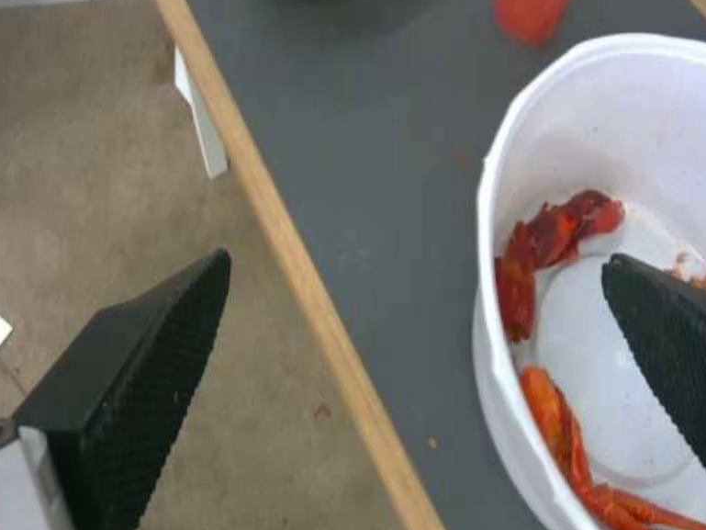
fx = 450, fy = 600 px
**Question:** Please estimate how far the red scraps near (562, 238) lies from the bowl near (670, 164). Reply in plain English.
**Answer:** roughly 8.5 cm

**Question:** Could you estimate how far the red scraps near (562, 238) is from the camera? Reply in plain English.
**Answer:** Depth: 27.7 cm.

**Question:** If you stretched a string from point (125, 389) straight to point (621, 201), how long would it be? Reply in plain English.
**Answer:** It comes to 32.4 cm.

**Question:** Camera-to-bowl near (670, 164) range? Reply in plain English.
**Answer:** 28.1 cm.

**Question:** need distance point (549, 150) to point (139, 413)
Reply in plain English.
**Answer:** It's about 25.4 cm.

**Question:** farther from camera: point (128, 110) or point (549, 150)? Reply in plain English.
**Answer:** Point (128, 110), it's more distant.

**Question:** I need to know which is nearer the camera, point (641, 39) or point (139, 413). Reply in plain English.
**Answer:** The closer one is point (139, 413).

**Question:** Find the distance between point (125, 389) and the camera. Reply in plain English.
**Answer:** Its depth is about 7.6 cm.

